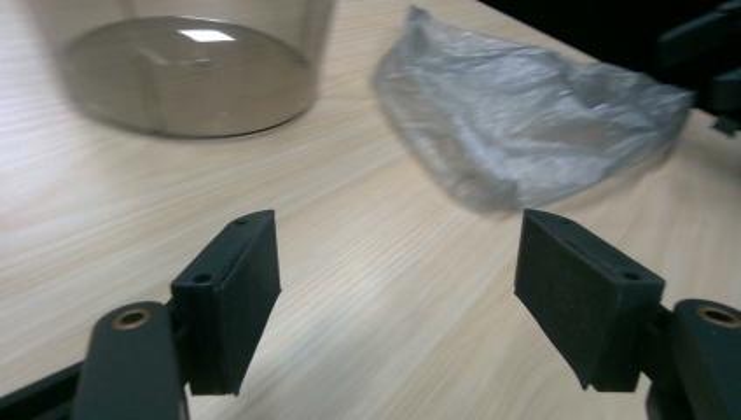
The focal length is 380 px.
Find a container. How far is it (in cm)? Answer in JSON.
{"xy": [180, 67], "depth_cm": 16.0}
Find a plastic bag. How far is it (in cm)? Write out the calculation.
Pixel: (523, 123)
Opposite edges: (376, 88), (633, 163)
Size in pixels = √((633 − 376)² + (163 − 88)²) = 268 px
Physical size ≈ 19.4 cm
Distance = focal length × physical size / size in pixels = 380 × 19.4 / 268 = 27.5 cm
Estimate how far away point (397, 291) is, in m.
0.151
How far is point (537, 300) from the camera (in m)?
0.090
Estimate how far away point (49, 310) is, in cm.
11.7
